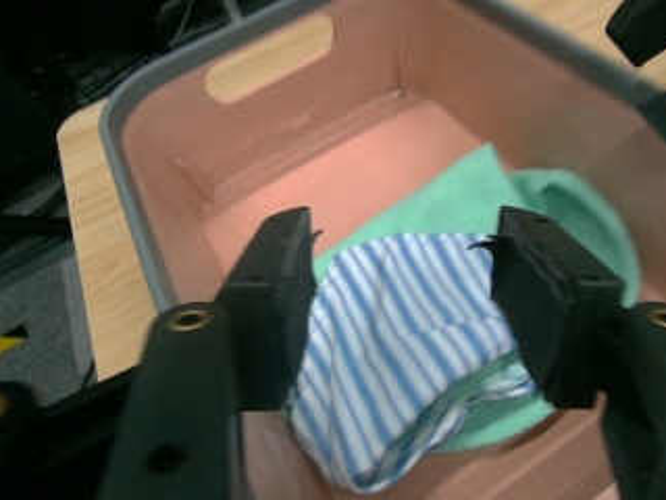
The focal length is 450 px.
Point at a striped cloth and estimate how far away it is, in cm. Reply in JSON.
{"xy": [406, 328], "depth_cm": 18.4}
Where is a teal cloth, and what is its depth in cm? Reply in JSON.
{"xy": [456, 203], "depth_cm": 22.7}
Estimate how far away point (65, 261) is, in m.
1.226
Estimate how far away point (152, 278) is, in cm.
15.9
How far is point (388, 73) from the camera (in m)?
0.306
